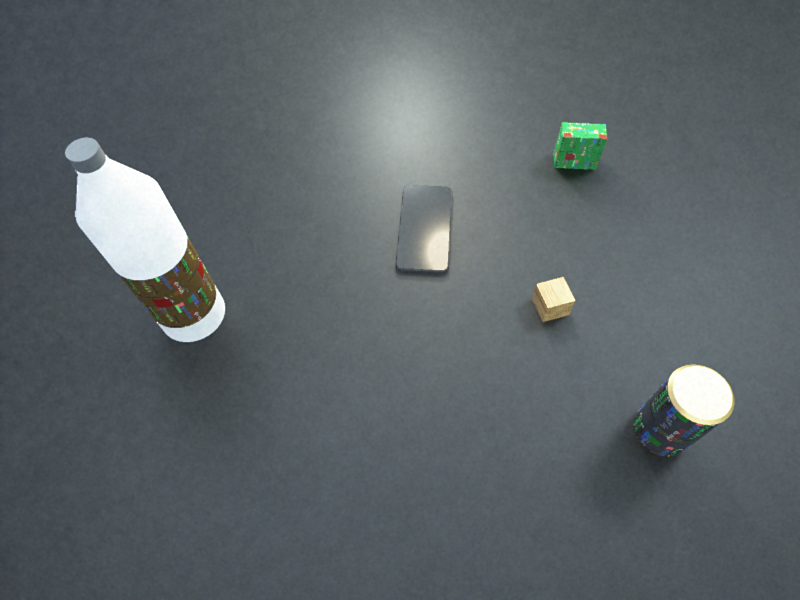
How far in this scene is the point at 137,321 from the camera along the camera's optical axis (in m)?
0.812

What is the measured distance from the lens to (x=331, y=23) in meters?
1.128

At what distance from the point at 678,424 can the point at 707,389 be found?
0.153 ft

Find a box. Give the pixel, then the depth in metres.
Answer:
[580,145], 0.884 metres

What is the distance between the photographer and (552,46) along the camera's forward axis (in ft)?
3.531

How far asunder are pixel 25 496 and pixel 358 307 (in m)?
0.456

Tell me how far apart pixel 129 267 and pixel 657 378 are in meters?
0.639

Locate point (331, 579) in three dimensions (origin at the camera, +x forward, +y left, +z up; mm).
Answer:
(643, 74, -302)

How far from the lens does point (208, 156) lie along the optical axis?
963 mm

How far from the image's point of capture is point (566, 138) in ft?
2.871

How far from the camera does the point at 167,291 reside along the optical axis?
2.260ft

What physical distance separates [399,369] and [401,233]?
0.211m

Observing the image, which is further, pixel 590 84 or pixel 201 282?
pixel 590 84

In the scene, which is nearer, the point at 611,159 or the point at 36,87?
the point at 611,159

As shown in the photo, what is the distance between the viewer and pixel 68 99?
1.041 metres

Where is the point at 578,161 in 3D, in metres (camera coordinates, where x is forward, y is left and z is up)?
(0.913, -0.274, 0.213)

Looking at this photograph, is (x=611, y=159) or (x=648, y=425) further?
(x=611, y=159)

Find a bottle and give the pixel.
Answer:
(144,243)

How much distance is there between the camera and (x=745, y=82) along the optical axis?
1015 mm
